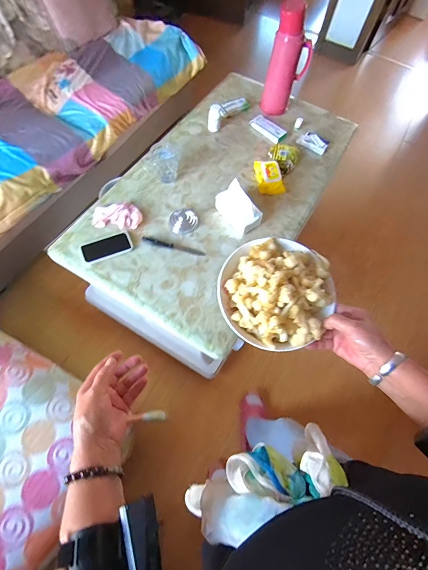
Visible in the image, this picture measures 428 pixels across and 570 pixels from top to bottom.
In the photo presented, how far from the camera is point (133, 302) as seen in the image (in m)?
0.938

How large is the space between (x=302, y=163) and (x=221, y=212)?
1.327 feet

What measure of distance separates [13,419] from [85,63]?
5.547 ft

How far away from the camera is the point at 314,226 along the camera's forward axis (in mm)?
2065

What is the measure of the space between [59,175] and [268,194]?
2.921 feet

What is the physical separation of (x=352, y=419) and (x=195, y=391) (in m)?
0.606

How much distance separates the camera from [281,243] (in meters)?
0.515

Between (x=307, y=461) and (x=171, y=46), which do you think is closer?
(x=307, y=461)

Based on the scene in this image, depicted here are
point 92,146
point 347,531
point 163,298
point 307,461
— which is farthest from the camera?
point 92,146

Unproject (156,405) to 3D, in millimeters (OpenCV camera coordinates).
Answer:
(-227, 475, 1176)

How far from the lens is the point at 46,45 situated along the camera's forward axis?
1.464 meters

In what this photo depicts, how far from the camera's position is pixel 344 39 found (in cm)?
218.6

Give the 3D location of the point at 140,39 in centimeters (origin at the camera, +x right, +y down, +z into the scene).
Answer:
(-38.0, -126.9, 154.3)

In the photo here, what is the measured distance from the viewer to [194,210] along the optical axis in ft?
3.539

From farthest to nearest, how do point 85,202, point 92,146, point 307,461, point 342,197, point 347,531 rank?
1. point 342,197
2. point 85,202
3. point 92,146
4. point 307,461
5. point 347,531

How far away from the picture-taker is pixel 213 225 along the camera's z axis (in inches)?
41.56

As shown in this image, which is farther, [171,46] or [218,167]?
[171,46]

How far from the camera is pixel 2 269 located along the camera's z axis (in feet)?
4.612

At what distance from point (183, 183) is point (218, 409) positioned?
89.4 centimetres

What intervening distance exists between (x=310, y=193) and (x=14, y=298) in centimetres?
142.2

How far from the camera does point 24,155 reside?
1225mm

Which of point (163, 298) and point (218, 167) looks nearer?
point (163, 298)

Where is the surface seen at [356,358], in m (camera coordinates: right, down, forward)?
(0.213, 0.111, 0.448)
